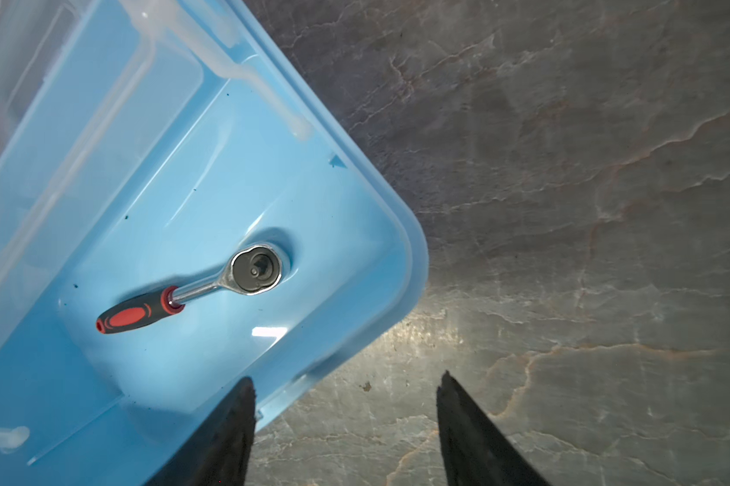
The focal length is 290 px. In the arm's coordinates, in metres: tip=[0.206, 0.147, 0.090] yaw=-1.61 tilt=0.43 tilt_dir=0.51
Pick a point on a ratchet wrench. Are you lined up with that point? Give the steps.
Ratchet wrench: pixel (196, 288)
Going straight down, the gripper lands at: (374, 310)
Gap right in the picture ≈ -0.115 m
Gap up in the picture ≈ 0.005 m
Picture right, in the arm's axes = (cos(yaw), sin(yaw)) = (cos(-1.61), sin(-1.61)) = (-0.039, -0.999)
Picture up, in the arm's axes = (-sin(yaw), cos(yaw)) = (0.999, -0.039)
Move = gap right × picture right + gap up × picture up = -0.115 × (-0.039, -0.999) + 0.005 × (0.999, -0.039) = (0.009, 0.115) m
New position = tip + move = (0.206, 0.147) + (0.009, 0.115) = (0.215, 0.262) m
Length of the move = √(0.009² + 0.115²) = 0.115 m
Lined up (within 0.02 m)? 0.115 ≥ 0.02, so no
